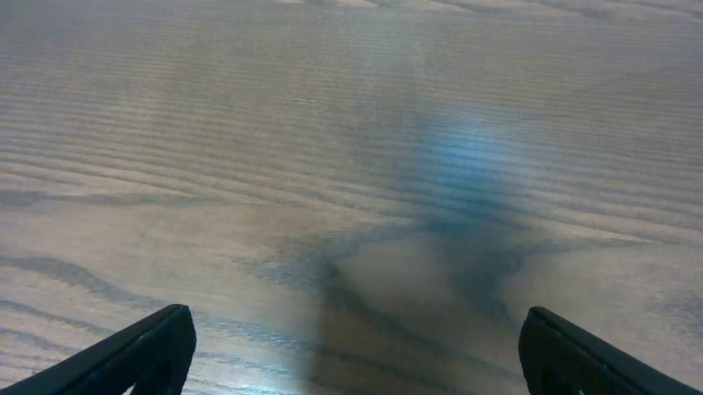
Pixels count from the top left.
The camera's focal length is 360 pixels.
The depth of pixel column 587, row 315 is 18.1 cm.
Along the optical axis, pixel column 199, row 25 is offset behind pixel column 203, row 199 by 6.4 cm.
From the viewpoint of this photo, pixel column 267, row 374 is 17.5 cm away.
